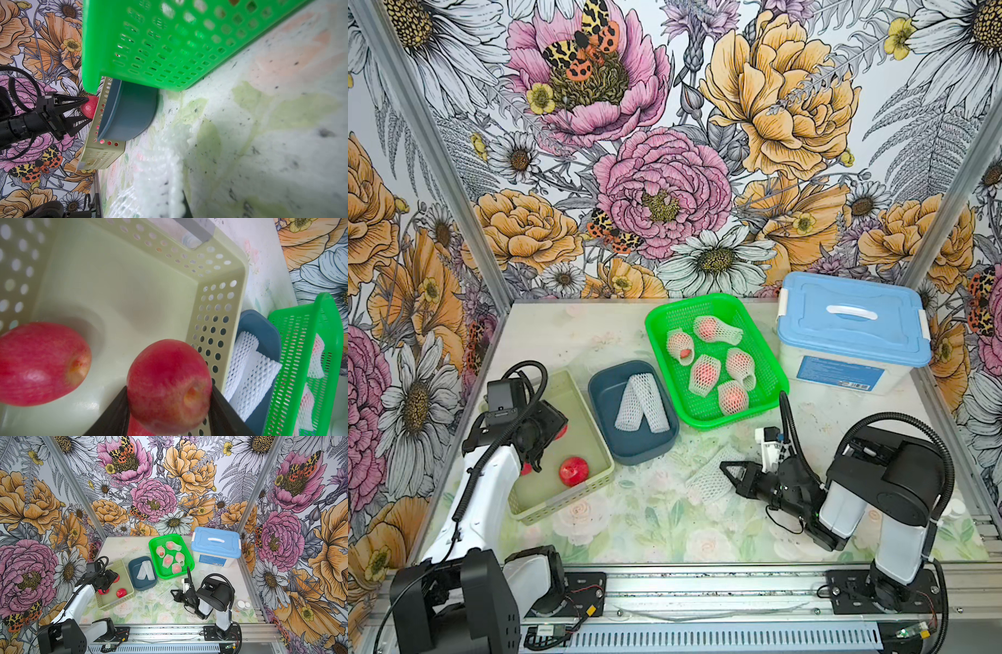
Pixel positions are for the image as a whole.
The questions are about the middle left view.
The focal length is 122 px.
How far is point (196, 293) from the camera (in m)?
0.210
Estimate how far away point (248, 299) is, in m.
0.293
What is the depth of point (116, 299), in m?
0.155
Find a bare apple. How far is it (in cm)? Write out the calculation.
Pixel: (169, 369)
Edge pixels: (127, 388), (212, 385)
Size in pixels = sqrt((212 - 127)**2 + (388 - 385)**2) = 85 px
True size ~ 5.5 cm
Distance from the camera = focal length * true size / size in pixels = 122 * 5.5 / 85 = 7.9 cm
